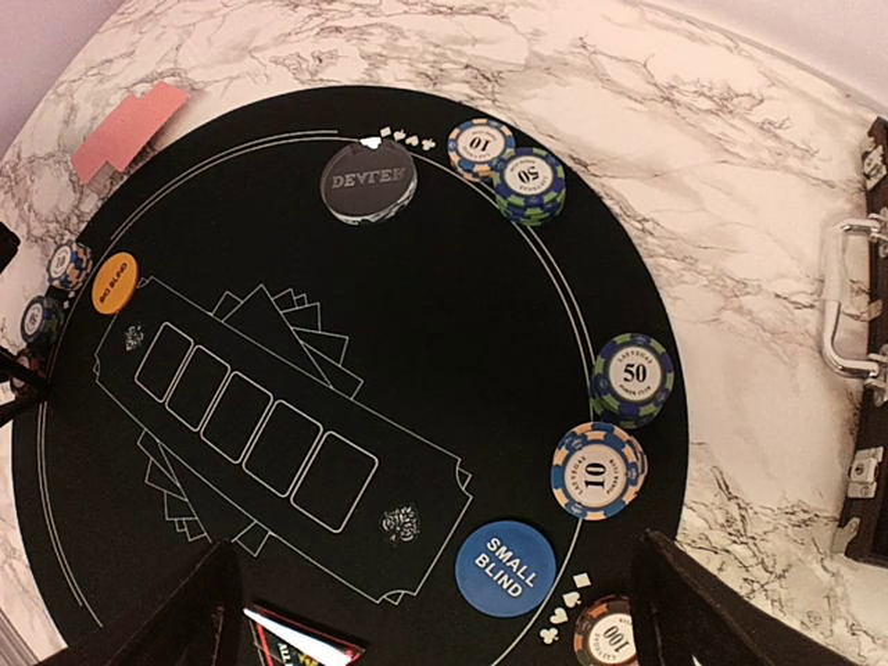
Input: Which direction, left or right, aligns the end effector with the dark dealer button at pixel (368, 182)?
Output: Left!
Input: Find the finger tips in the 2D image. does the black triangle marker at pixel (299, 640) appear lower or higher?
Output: In the 2D image, the black triangle marker at pixel (299, 640) appears lower than the finger tips.
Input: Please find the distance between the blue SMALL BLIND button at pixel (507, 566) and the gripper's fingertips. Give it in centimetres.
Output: Around 13.5 cm to the blue SMALL BLIND button at pixel (507, 566).
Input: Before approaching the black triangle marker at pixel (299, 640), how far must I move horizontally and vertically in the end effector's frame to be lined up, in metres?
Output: Aligning the claw with the black triangle marker at pixel (299, 640) in gripper coordinates takes 0.072 m to the left and 0.153 m down.
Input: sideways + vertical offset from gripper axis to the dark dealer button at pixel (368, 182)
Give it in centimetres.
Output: The sideways and vertical offset from the gripper's axis to the dark dealer button at pixel (368, 182) is 3.9 cm to the left and 4.5 cm up.
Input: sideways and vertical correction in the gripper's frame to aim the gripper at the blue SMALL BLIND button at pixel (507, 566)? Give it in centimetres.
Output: The alignment correction needed for the blue SMALL BLIND button at pixel (507, 566) in the gripper frame is 3.5 cm to the right and 10.6 cm down.
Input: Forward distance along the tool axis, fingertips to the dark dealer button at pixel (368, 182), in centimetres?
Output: Estimated 22.9 cm.
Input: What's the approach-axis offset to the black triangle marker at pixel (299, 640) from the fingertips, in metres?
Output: Roughly 0.056 m.
